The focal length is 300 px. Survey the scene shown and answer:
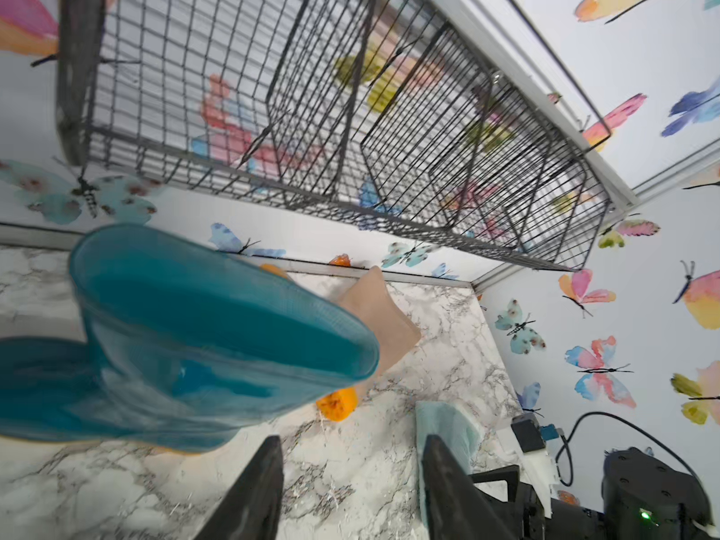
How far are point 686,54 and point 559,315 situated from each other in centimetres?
55.2

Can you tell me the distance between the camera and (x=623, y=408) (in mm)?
701

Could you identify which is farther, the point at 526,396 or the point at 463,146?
the point at 526,396

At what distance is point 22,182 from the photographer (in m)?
0.302

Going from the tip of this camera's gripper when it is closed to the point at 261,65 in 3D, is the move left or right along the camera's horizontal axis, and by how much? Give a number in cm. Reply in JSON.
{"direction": "left", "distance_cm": 9.0}

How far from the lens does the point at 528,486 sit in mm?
374

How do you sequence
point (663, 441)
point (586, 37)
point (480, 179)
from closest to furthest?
point (586, 37)
point (480, 179)
point (663, 441)

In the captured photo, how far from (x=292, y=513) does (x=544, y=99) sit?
1.864ft

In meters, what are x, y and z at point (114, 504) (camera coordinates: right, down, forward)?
(-0.242, 0.216, 0.284)

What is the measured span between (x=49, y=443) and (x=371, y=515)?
1.286 ft

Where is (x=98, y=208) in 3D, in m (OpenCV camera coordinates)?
(-0.321, -0.070, 0.358)

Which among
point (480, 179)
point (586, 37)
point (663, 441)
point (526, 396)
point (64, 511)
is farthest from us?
point (526, 396)

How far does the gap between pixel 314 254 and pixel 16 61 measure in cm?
42.1

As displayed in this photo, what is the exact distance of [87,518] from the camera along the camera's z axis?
26.8 centimetres

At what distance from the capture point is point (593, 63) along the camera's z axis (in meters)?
0.383

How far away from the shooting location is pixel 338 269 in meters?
0.634

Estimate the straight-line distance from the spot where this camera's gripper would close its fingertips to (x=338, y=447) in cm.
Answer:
40.9

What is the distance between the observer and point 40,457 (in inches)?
10.51

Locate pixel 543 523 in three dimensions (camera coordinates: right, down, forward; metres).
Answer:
(0.207, 0.269, 0.346)

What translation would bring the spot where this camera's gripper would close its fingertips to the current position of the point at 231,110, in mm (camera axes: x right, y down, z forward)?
(-127, -204, 211)

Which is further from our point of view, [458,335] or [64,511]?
[458,335]

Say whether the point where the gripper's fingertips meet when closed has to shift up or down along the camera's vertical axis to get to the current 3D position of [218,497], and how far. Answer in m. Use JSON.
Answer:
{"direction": "down", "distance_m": 0.192}

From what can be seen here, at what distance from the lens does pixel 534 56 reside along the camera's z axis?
0.352m

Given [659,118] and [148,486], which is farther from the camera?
[659,118]

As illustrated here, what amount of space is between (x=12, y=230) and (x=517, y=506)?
0.649m

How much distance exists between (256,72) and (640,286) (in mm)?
858

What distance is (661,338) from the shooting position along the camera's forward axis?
66.6 cm
